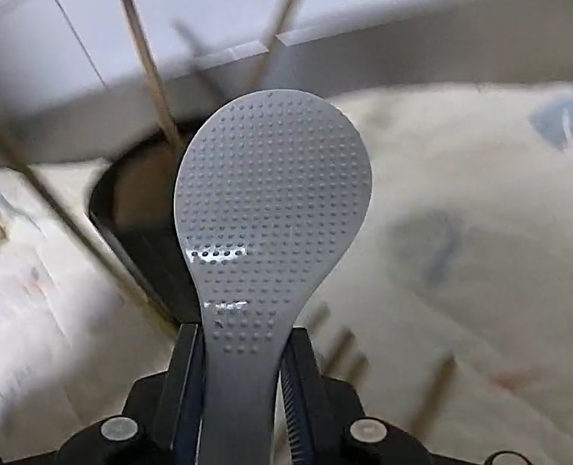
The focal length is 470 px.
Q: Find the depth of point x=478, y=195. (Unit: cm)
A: 31.0 centimetres
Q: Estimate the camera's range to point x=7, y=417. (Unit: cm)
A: 29.2 centimetres
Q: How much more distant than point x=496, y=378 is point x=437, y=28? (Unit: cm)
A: 8.3 centimetres
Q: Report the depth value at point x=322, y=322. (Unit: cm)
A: 28.3 centimetres
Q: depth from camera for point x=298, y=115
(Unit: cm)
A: 16.7 centimetres
